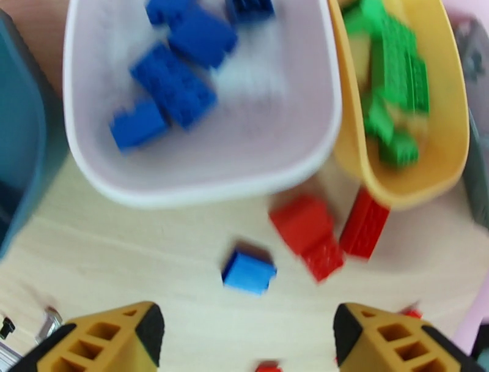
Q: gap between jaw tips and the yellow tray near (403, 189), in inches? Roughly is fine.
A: 6
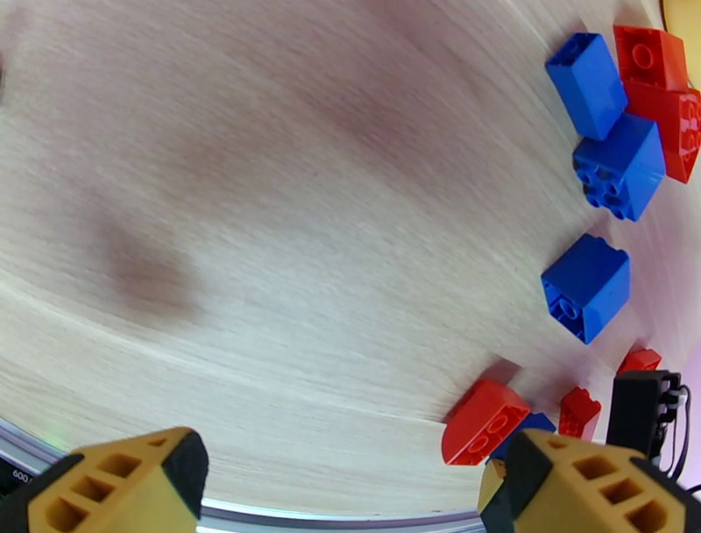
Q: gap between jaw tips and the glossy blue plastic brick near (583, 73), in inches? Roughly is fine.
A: 6
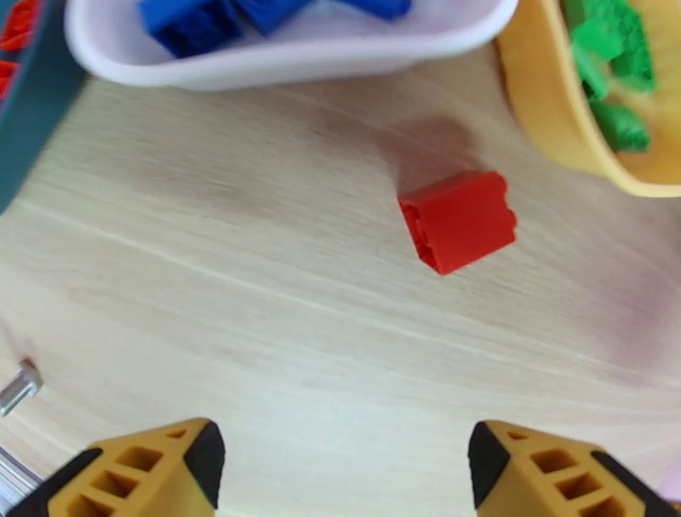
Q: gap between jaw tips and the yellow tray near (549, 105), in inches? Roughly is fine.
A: 5
